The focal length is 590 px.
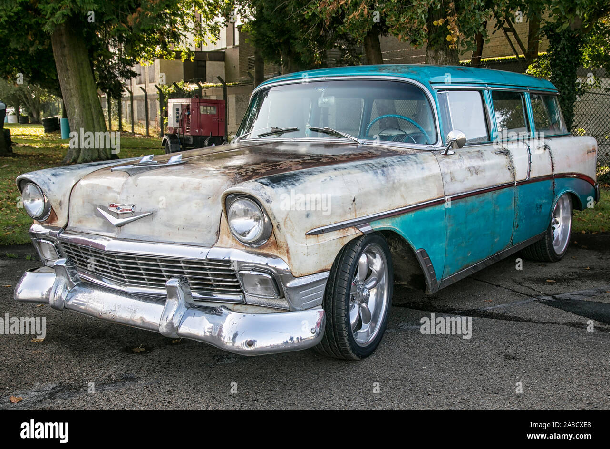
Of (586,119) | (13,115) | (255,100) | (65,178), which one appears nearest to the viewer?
(65,178)

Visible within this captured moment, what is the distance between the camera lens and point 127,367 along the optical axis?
3.22 metres

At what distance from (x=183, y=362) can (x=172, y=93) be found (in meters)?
26.3

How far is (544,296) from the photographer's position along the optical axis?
4.66 metres

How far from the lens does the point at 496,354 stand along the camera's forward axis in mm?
3443

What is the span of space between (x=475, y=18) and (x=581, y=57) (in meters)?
4.52

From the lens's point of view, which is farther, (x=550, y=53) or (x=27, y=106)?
(x=27, y=106)

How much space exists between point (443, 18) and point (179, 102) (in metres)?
13.3

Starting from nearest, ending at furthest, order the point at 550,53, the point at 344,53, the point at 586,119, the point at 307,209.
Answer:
the point at 307,209, the point at 550,53, the point at 586,119, the point at 344,53

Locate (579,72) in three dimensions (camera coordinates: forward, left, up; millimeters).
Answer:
(14003, -6528, 3614)

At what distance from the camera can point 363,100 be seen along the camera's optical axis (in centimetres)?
401

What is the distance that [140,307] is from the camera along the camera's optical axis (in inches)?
118

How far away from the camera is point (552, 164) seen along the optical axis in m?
5.15

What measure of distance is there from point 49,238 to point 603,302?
3.95 metres

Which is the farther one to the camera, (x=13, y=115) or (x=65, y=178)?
(x=13, y=115)

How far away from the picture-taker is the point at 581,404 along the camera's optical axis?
2.84 meters

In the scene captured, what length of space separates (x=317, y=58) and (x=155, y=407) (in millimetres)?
13752

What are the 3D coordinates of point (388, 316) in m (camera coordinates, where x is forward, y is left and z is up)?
(3.55, -0.50, -0.55)

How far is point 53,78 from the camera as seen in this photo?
64.5 ft

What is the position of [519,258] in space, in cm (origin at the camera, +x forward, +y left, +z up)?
(590, -215, -34)

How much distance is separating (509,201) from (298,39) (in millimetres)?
10734

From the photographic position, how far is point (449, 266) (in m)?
3.82
